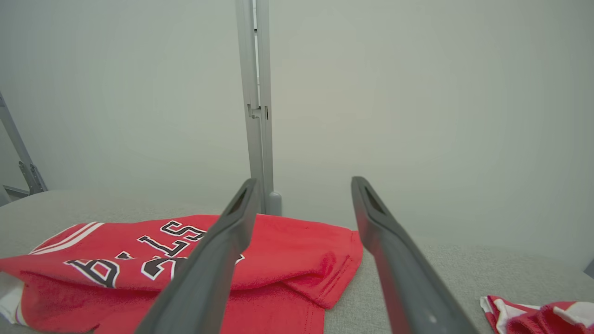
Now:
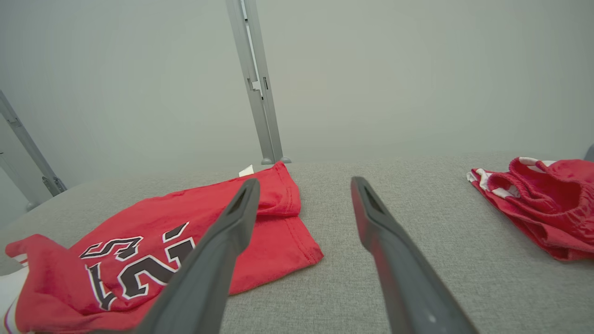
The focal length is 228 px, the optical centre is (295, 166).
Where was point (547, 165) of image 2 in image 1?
[585, 327]
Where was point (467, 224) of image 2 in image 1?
out of view
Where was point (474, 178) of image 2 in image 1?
[490, 308]
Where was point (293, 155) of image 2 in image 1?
[286, 195]
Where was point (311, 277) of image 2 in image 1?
out of view
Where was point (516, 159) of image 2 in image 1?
[547, 306]
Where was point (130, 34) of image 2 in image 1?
[130, 34]
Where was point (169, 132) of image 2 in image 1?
[156, 143]
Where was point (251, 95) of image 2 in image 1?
[249, 122]
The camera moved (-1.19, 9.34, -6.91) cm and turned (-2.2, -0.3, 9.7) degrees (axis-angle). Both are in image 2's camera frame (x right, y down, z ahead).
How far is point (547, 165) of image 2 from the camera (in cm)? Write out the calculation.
Match in image 1: (585, 327)
Lens distortion: too large to triangulate
Depth ≈ 25.1 cm
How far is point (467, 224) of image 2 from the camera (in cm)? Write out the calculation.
Match in image 1: out of view, so can't triangulate
Depth ≈ 25.1 cm
